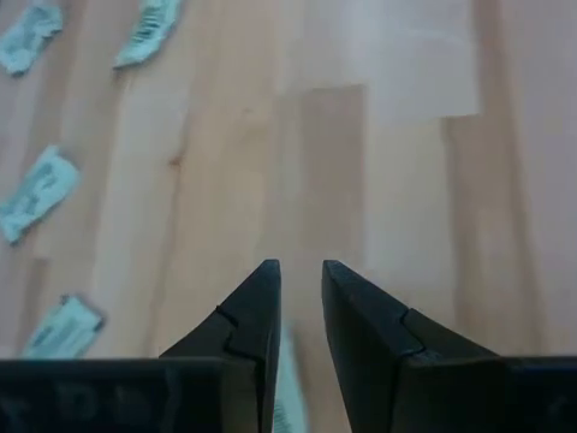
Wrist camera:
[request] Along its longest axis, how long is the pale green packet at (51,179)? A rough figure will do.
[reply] Looks like 5 cm.
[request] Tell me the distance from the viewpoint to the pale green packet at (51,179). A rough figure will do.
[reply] It's 21 cm away.
